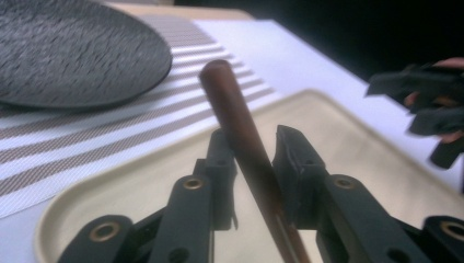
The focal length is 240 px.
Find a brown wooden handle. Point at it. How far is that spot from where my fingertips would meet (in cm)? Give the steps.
Where the fingertips would meet: at (252, 147), depth ≈ 11.4 cm
Brown wooden handle: at (235, 110), depth ≈ 7.9 cm
Ahead = object depth - fingertip depth = 7.9 - 11.4 = -3.5 cm
Right of the fingertips ≈ -0.8 cm
Down from the fingertips ≈ -1.5 cm
Straight-line distance = √(ahead² + right² + down²) = √((-3.5)² + (-0.8)² + (-1.5)²) = 3.9 cm
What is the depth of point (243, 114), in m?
0.081
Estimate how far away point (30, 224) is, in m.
0.139
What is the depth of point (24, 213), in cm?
14.2
